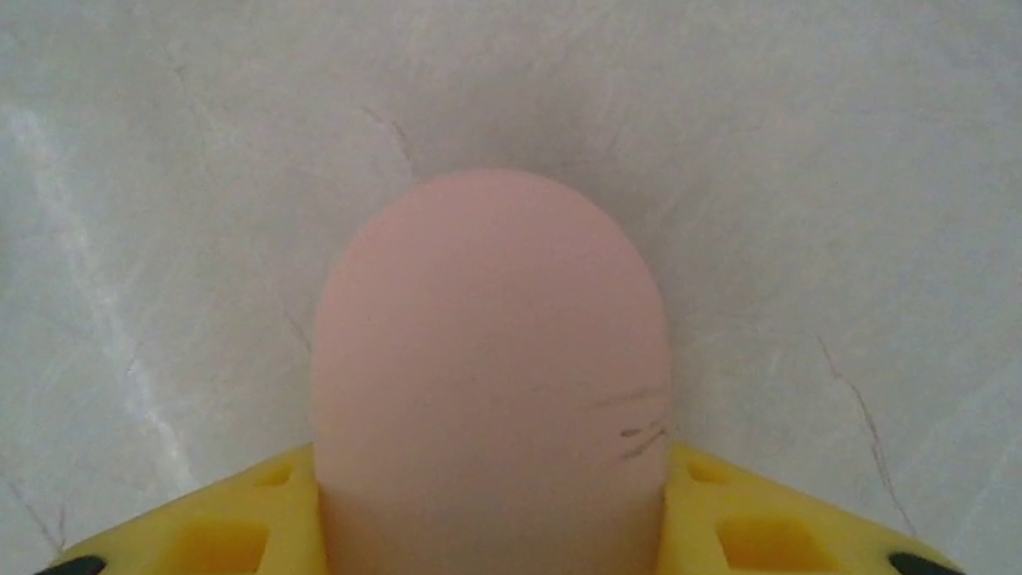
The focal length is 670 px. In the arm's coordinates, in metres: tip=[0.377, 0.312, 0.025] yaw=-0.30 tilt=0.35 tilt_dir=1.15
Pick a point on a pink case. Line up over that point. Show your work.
Pink case: at (488, 388)
Going straight down, the gripper lands at: (490, 487)
Error right in the picture ≈ -0.001 m
Error up in the picture ≈ 0.021 m
Picture right, in the arm's axes = (cos(yaw), sin(yaw)) = (cos(-0.30), sin(-0.30)) = (0.955, -0.296)
Picture up, in the arm's axes = (-sin(yaw), cos(yaw)) = (0.296, 0.955)
Move = error right × picture right + error up × picture up = -0.001 × (0.955, -0.296) + 0.021 × (0.296, 0.955) = (0.005, 0.020) m
Target = tip + move = (0.377, 0.312) + (0.005, 0.020) = (0.382, 0.332) m
Distance to move = √(0.005² + 0.020²) = 0.021 m
Lined up before moving (within 0.02 m)? 0.021 ≥ 0.02, so no
